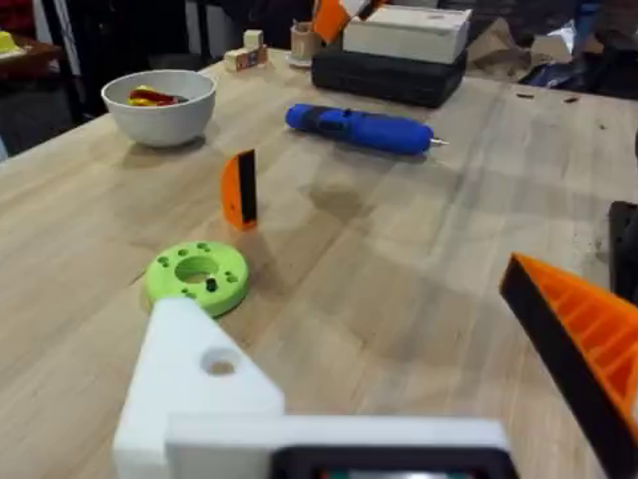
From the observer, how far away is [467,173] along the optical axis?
24.46 inches

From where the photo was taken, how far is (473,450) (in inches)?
4.36

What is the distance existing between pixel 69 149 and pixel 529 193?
591mm

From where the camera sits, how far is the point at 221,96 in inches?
32.36

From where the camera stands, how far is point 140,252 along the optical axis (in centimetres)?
46.1

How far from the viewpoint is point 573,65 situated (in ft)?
3.514

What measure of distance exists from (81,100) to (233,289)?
111.57 inches

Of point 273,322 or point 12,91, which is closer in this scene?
point 273,322

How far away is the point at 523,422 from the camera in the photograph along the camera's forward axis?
0.333 meters

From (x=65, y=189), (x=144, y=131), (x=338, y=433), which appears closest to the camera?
(x=338, y=433)

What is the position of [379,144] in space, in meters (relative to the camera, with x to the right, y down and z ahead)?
(0.078, -0.125, 0.646)

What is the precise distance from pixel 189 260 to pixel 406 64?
1.771ft

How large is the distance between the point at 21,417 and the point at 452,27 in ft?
2.493

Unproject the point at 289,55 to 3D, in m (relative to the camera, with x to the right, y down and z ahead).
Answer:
(-0.063, -0.380, 1.003)

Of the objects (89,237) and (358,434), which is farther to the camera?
(89,237)

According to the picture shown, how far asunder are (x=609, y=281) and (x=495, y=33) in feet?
2.521

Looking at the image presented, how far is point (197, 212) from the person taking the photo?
1.715 ft

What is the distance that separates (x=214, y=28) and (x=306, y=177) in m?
2.180

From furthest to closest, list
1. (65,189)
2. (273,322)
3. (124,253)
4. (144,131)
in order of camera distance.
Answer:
(144,131) > (65,189) > (124,253) > (273,322)

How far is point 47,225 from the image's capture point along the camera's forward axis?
1.616ft

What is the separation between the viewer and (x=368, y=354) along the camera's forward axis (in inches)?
14.70

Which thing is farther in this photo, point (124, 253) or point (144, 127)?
point (144, 127)

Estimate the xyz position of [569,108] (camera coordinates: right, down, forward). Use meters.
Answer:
(0.401, -0.210, 0.816)
